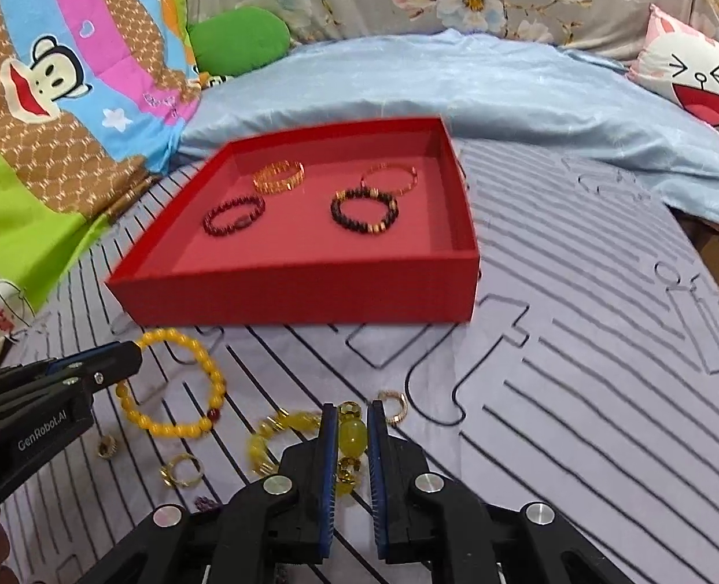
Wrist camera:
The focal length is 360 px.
Q: In the actual world, the spot at column 128, row 309 is how far from the spot at column 287, row 245 in centimeters?
A: roughly 13.5 cm
Q: How much depth separates the spot at column 70, row 427 from the spot at column 351, row 184 in centimeters?
A: roughly 25.6 cm
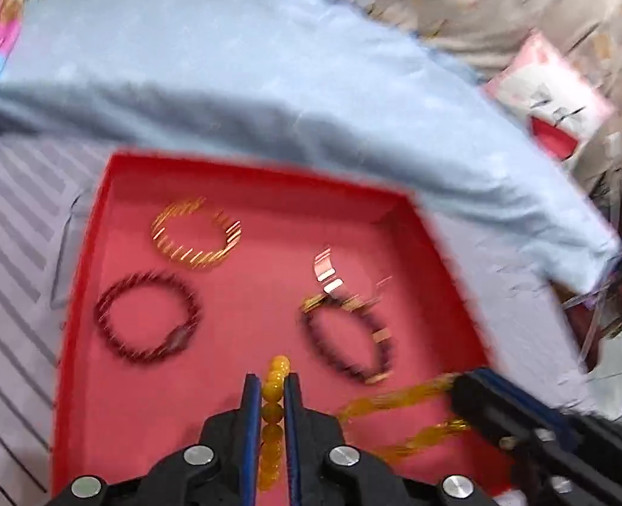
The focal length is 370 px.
Q: In the actual world, the spot at column 186, row 147 is how far from the spot at column 442, row 219 in centimeters?
A: roughly 29.3 cm
Q: How much depth separates the spot at column 486, row 436 from the spot at column 250, row 76 in centimeters?
A: roughly 28.4 cm
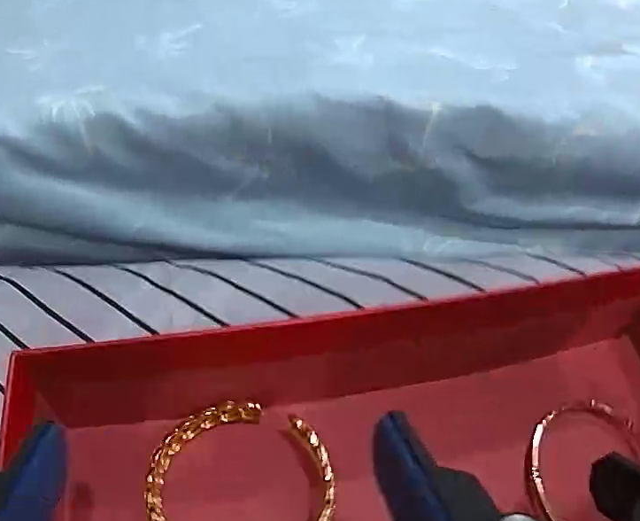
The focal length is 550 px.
Q: In the actual world, the spot at column 3, row 506 is how far from the spot at column 471, row 304 in centimeters?
A: roughly 14.2 cm
Q: How much depth separates the spot at column 3, row 506 from the spot at column 19, row 192 in centimeters?
A: roughly 17.7 cm
